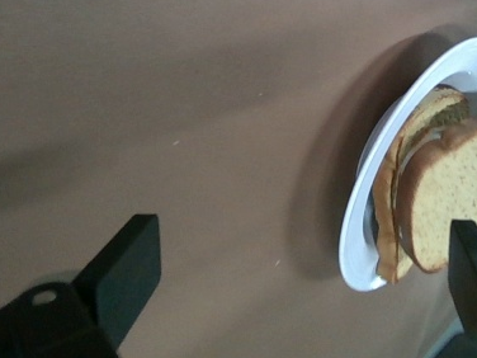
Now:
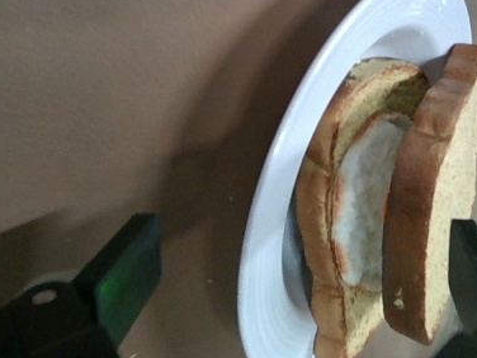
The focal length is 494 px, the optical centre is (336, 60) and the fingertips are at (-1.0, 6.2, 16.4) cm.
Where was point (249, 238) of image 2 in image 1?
[349, 205]
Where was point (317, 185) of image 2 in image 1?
[387, 174]
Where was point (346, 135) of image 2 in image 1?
[407, 143]
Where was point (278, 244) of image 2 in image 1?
[362, 208]
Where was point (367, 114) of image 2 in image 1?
[422, 129]
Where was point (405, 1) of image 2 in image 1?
[458, 59]
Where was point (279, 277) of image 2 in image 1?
[361, 228]
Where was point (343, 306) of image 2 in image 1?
[397, 247]
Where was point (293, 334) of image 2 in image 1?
[366, 260]
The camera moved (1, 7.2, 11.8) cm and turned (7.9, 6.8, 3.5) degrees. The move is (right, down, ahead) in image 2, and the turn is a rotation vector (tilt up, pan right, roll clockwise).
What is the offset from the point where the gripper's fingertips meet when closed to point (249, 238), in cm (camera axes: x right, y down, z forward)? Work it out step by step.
Match in image 1: (349, 205)
Lens distortion: small
With the camera's turn undone = (349, 205) rotated by (-7.9, -6.8, -3.5) degrees = (301, 284)
Parallax in x = 301 - 249 = 52 px
Pixels from centre = 301 - 336 = -35 px
Depth = (focal length · move right - pixels from centre · move ahead) / parallax = (494 · 1 - (-35) · 11.8) / 52 = (494 - (-413)) / 52 = 907 / 52 = 17.4 cm
Right of the camera = (x - centre x) · depth / focal length = (249 - 336) · 17.4 / 494 = -3.1 cm
Down from the camera = (y - centre y) · depth / focal length = (238 - 60) · 17.4 / 494 = 6.3 cm
From the fingertips = (right, down, depth) - fingertips = (-3.1, 6.3, 17.4) - (-1.0, 6.2, 16.4) = (-2.1, 0.1, 1.0) cm
Is that point where the fingertips would close? maybe
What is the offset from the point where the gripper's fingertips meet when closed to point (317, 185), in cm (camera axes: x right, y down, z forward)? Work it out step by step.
Match in image 1: (387, 174)
Lens distortion: small
With the camera's turn undone = (387, 174) rotated by (-7.9, -6.8, -3.5) degrees = (338, 246)
Parallax in y = 246 - 185 = 61 px
Pixels from centre = 246 - 60 = 186 px
Depth = (focal length · move down - pixels from centre · move ahead) / parallax = (494 · 7.2 - 186 · 11.8) / 61 = (3556.8 - 2194.8) / 61 = 1362 / 61 = 22.3 cm
Right of the camera = (x - centre x) · depth / focal length = (317 - 336) · 22.3 / 494 = -0.9 cm
Down from the camera = (y - centre y) · depth / focal length = (185 - 60) · 22.3 / 494 = 5.6 cm
From the fingertips = (right, down, depth) - fingertips = (-0.9, 5.6, 22.3) - (-1.0, 6.2, 16.4) = (0.1, -0.6, 5.9) cm
Is that point where the fingertips would close? no
